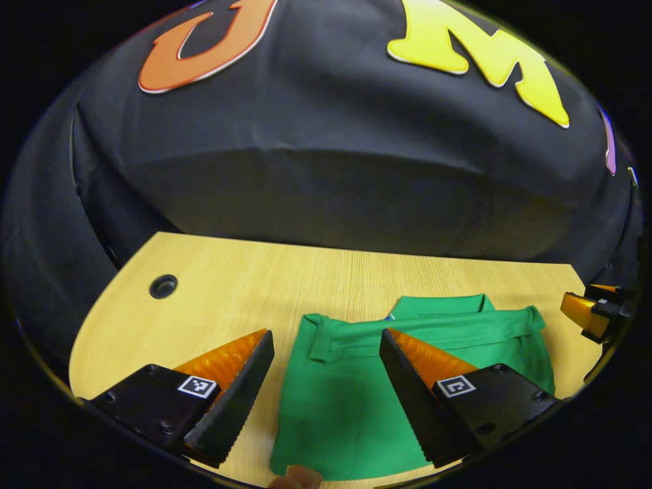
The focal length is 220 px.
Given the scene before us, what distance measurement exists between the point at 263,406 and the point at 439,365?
0.189 metres

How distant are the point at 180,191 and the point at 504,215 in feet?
1.688

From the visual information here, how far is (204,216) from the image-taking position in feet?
1.027

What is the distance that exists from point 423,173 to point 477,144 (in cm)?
8.8

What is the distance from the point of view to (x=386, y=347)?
0.127m

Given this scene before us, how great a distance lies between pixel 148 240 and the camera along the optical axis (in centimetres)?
36.8

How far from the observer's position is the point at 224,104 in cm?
19.6

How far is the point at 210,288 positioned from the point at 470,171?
0.405 meters

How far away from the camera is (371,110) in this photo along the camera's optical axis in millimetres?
196

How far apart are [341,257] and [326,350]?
174 mm

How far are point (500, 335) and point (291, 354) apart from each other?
0.918 ft

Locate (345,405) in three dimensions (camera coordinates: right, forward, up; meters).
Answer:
(0.018, 0.159, -0.182)

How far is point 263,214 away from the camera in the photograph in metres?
0.303

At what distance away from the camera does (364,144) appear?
226 mm

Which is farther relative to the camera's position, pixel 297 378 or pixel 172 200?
pixel 172 200

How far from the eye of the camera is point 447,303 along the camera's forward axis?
0.263 m

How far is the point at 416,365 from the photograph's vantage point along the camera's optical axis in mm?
90

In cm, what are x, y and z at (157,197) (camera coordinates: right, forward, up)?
(-30.3, 29.5, 9.9)

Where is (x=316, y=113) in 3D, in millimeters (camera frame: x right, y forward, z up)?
(-12, 206, 169)

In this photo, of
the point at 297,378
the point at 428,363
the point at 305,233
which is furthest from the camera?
the point at 305,233

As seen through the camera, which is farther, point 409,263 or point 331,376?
point 409,263

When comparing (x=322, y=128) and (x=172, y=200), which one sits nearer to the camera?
(x=322, y=128)

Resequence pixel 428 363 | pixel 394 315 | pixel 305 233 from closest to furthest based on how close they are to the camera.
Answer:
pixel 428 363, pixel 394 315, pixel 305 233
